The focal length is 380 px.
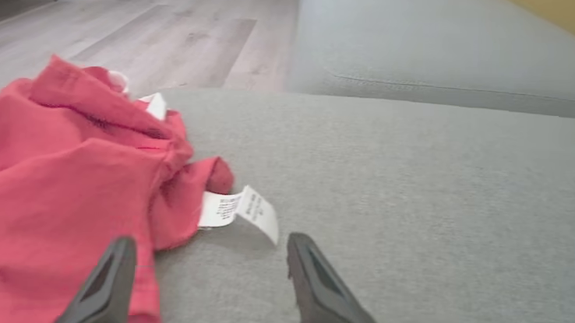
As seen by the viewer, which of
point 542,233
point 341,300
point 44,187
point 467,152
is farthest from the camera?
point 467,152

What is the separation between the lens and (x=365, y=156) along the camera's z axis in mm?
323

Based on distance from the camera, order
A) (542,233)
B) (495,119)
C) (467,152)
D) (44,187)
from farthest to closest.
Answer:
(495,119)
(467,152)
(542,233)
(44,187)

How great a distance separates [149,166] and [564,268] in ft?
0.78

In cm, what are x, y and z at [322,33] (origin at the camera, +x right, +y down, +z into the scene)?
(6.4, -24.9, 81.4)

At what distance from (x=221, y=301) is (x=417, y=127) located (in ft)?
0.87

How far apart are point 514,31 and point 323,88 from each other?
0.40 meters

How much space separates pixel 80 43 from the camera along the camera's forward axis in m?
1.79

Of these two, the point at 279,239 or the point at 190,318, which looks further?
the point at 279,239

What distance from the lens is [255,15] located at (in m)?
2.46

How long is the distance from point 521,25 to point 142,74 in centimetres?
120.0

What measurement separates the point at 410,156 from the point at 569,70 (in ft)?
1.59

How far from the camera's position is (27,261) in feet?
0.51

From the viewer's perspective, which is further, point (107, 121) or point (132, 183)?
point (107, 121)

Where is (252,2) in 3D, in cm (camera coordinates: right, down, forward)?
(-25.5, -108.5, 278.0)

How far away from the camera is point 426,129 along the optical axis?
1.243ft

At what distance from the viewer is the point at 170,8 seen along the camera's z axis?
2514 mm

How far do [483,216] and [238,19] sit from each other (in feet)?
7.49

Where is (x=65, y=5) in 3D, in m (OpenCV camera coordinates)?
(-1.487, -1.077, 2.481)

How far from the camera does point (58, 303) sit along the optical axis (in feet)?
0.52

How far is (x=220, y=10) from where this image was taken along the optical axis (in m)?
2.54

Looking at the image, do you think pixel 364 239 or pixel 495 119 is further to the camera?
pixel 495 119

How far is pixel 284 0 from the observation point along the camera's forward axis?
291.5 centimetres
